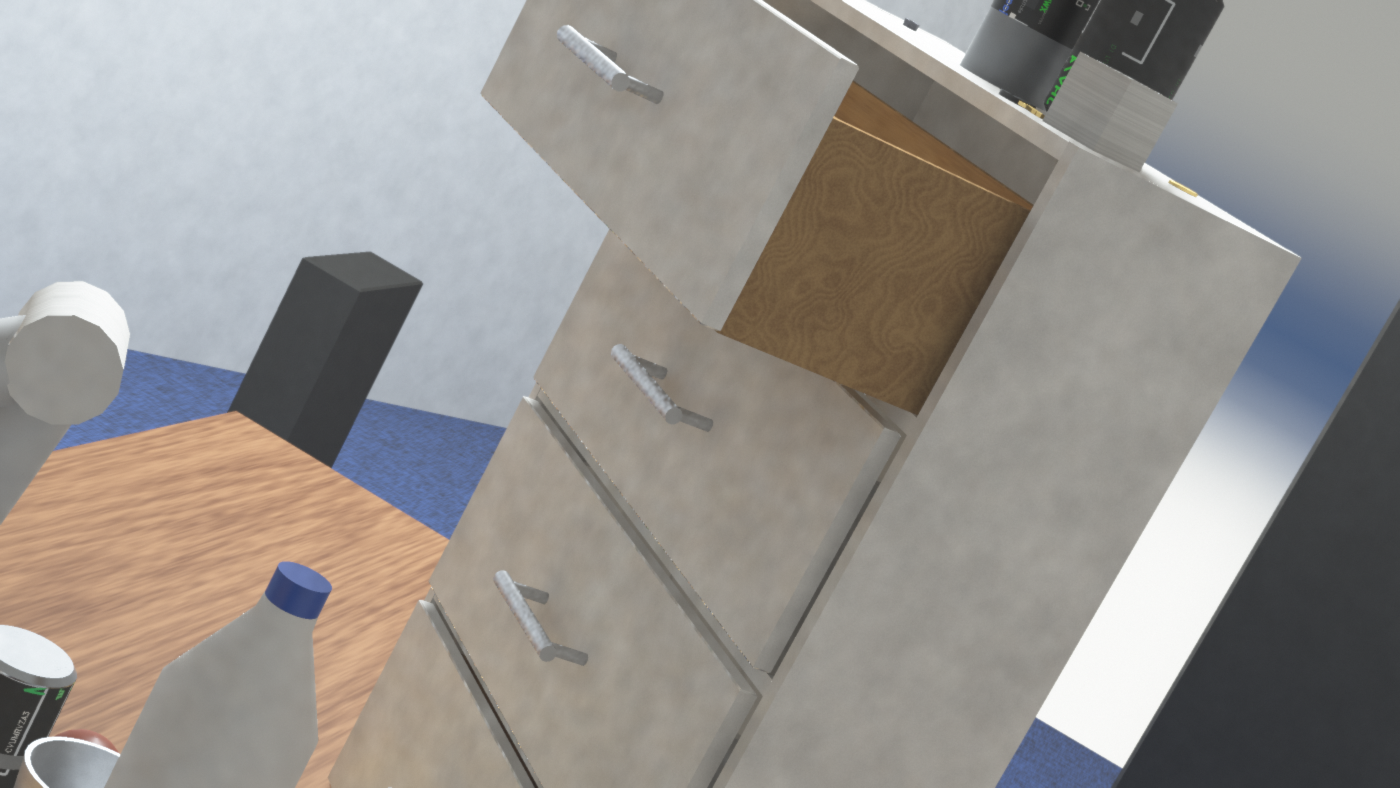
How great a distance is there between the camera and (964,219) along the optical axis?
51.13 inches

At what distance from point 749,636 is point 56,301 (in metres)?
0.420

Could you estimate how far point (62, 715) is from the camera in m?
1.708

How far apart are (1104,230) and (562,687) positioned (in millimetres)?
461

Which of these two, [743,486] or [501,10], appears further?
[501,10]

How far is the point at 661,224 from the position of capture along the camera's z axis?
134.1 centimetres

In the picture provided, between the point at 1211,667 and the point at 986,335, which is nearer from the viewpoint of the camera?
the point at 986,335

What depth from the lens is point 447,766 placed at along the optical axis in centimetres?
163.3

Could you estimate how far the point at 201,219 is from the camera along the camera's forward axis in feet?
16.713

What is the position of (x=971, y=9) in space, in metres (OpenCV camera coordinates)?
(0.699, -0.989, 6.380)

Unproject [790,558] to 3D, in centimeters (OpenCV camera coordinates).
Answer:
(5.0, 9.1, 136.5)

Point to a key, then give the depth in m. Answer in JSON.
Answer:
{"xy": [1021, 103], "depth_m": 1.397}

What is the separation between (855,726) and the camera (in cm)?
138.0

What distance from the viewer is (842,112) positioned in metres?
1.561

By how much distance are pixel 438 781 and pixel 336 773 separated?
168 mm

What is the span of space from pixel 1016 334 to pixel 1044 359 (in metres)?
0.025

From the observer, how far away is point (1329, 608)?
4268 mm

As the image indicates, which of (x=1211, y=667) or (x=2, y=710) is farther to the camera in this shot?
(x=1211, y=667)
